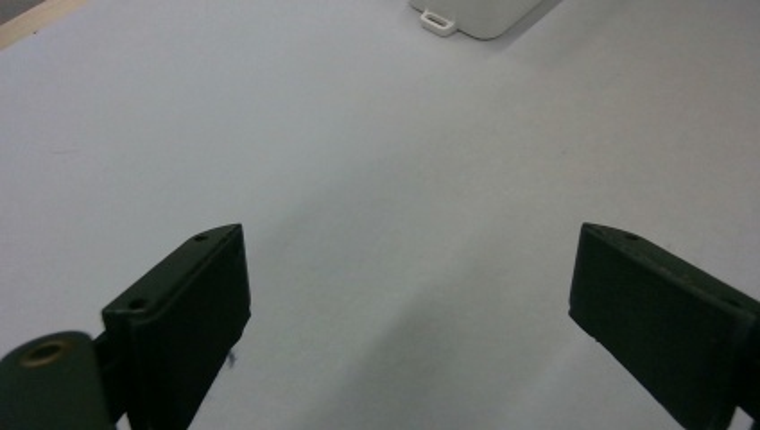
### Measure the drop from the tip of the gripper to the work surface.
Approximately 5.0 centimeters.

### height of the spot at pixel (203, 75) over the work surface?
Approximately 0.0 centimeters.

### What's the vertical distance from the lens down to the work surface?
Approximately 15.3 centimeters.

